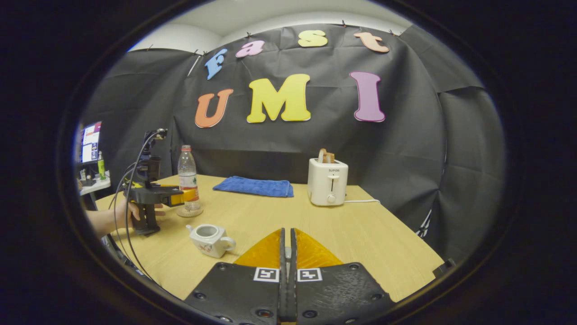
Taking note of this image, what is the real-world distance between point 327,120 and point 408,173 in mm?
542

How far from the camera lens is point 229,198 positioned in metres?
0.560

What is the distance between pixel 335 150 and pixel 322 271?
69.3 centimetres

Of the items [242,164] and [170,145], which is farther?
[170,145]

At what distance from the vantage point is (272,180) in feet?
2.622

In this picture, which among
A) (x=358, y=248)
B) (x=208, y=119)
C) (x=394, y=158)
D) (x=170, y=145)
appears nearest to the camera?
(x=358, y=248)

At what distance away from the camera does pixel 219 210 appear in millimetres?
448

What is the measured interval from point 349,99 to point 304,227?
0.663 m

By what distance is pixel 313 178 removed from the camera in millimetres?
535

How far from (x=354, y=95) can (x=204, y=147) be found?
3.309 ft

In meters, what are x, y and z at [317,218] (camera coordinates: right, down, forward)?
(0.094, 0.143, 0.432)

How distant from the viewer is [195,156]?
0.986m

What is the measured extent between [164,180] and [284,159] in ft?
2.602

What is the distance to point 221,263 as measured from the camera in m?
0.070

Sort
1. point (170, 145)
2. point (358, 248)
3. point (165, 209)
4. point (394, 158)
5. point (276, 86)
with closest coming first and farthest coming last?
1. point (358, 248)
2. point (165, 209)
3. point (394, 158)
4. point (276, 86)
5. point (170, 145)

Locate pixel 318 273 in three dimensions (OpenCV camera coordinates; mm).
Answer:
(18, 62, 65)

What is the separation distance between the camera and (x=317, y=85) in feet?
2.047

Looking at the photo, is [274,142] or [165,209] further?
[274,142]

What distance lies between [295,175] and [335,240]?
517 mm

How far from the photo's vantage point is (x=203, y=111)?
0.909m

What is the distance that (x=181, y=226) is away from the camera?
0.310 m

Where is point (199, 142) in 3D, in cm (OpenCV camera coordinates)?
(-64.6, -28.8, 94.6)

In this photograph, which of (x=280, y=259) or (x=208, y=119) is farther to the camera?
(x=208, y=119)
